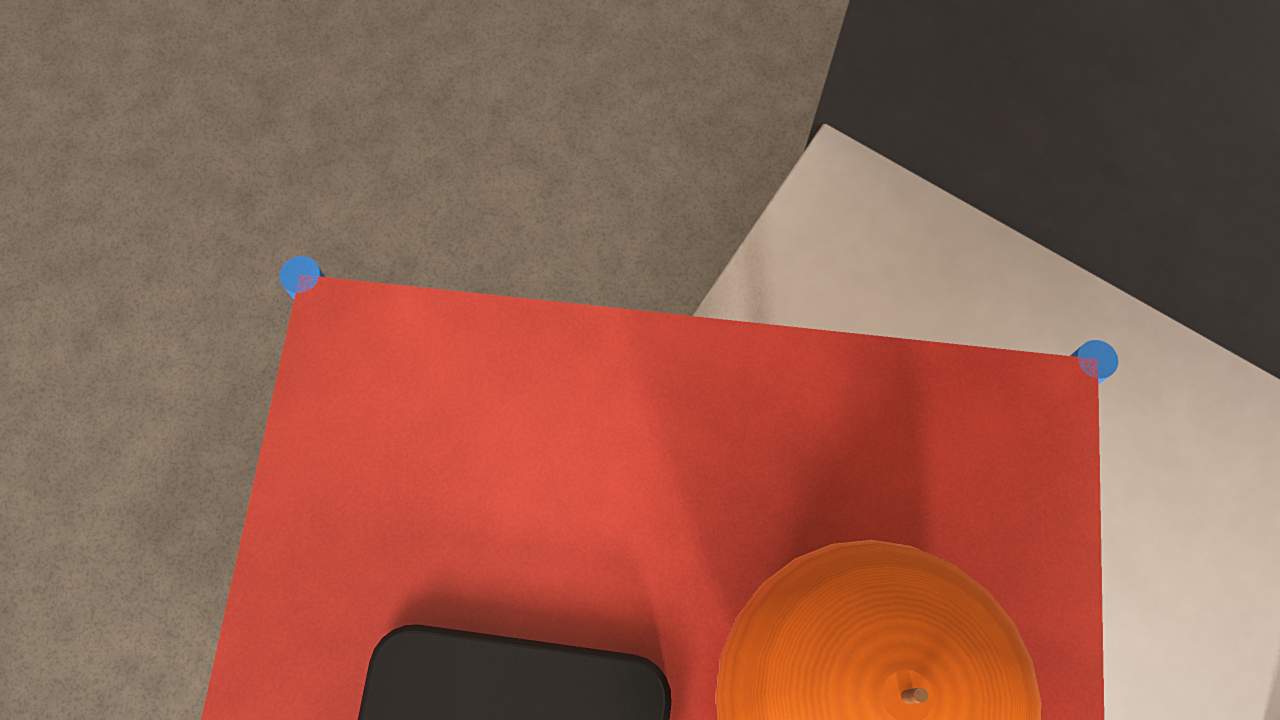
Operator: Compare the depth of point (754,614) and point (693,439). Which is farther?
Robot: Point (693,439), it's more distant.
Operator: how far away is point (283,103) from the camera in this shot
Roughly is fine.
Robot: Somewhere near 209 cm.
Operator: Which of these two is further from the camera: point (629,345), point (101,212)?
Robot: Point (101,212) is farther.
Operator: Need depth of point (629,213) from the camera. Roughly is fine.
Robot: Roughly 203 cm.
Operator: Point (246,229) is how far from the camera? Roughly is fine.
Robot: Depth: 201 cm.
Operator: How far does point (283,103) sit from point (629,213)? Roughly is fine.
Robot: Approximately 68 cm.
